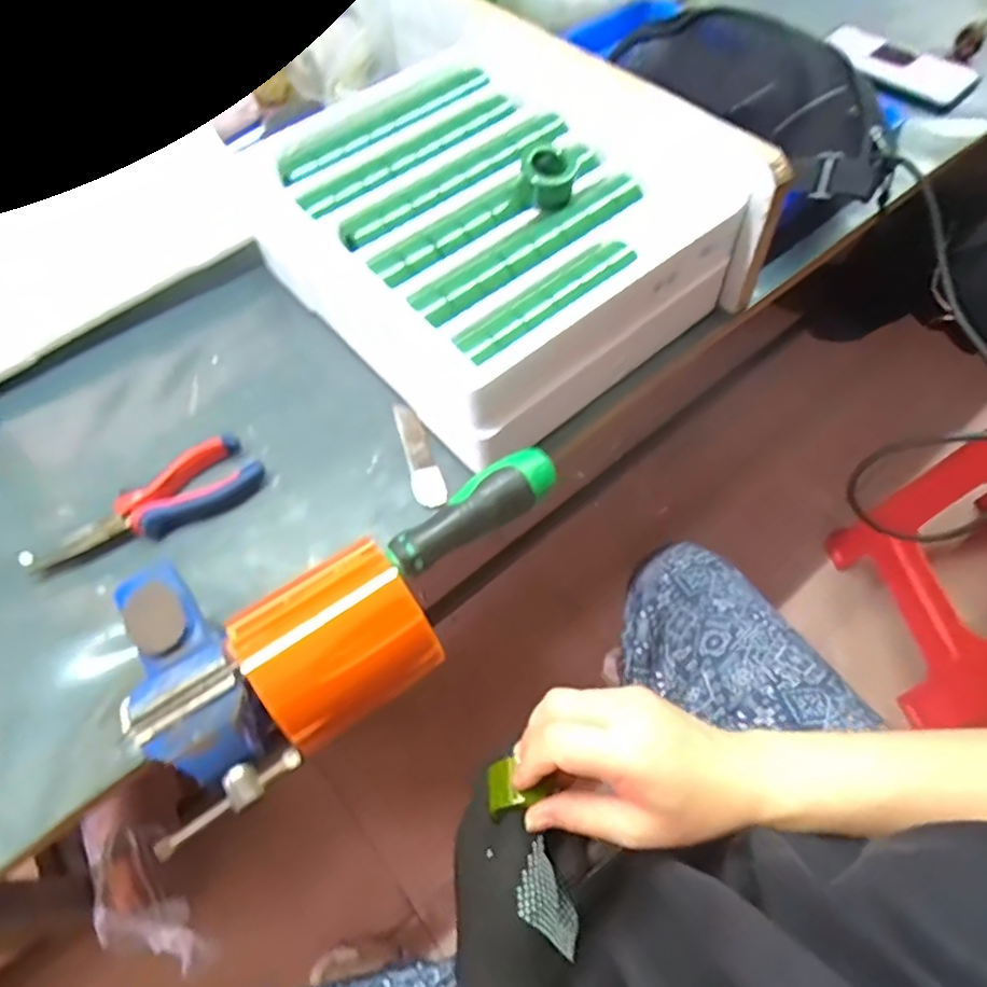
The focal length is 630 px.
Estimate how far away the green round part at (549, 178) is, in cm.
46.2
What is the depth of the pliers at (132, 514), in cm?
44.8
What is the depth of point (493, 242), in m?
0.46
